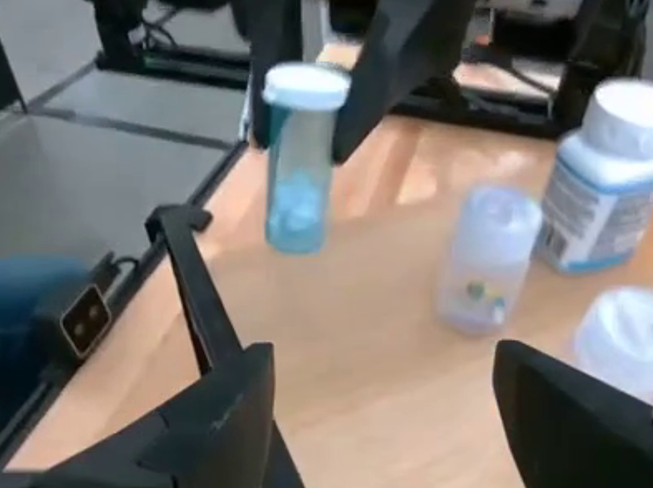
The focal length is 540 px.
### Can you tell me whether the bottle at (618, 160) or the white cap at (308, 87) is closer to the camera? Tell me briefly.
The white cap is closer.

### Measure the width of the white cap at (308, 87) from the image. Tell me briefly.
roughly 25 mm

